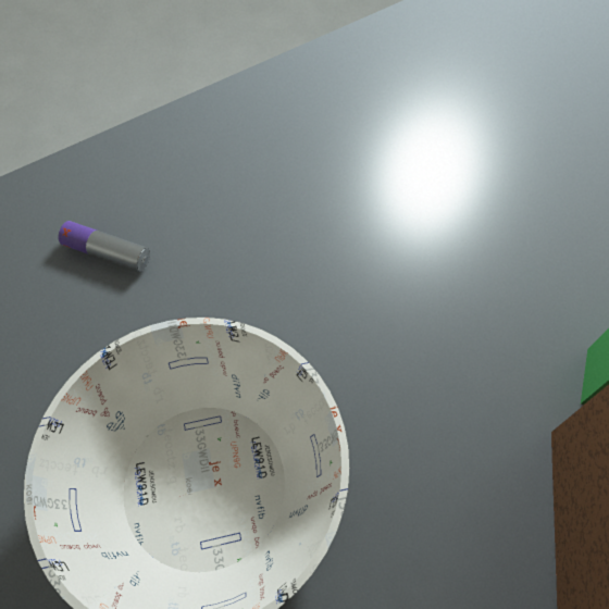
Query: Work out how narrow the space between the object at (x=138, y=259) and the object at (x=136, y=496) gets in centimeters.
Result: About 6.7 cm.
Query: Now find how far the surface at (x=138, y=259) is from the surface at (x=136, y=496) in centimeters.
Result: About 12.4 cm.
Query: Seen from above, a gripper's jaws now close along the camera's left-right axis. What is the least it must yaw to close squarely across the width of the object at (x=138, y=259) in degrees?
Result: About 68 deg.
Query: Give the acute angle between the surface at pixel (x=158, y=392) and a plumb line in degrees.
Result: About 33 deg.
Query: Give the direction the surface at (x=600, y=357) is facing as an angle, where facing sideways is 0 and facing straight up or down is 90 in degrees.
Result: About 0 deg.
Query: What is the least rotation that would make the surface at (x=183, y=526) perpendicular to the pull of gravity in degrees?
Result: About 0 deg.
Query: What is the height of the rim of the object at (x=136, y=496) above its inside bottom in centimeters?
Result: About 4.5 cm.
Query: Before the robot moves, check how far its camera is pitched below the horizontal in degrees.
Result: About 62 deg.
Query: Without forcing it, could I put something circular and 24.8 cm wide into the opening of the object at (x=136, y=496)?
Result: No.
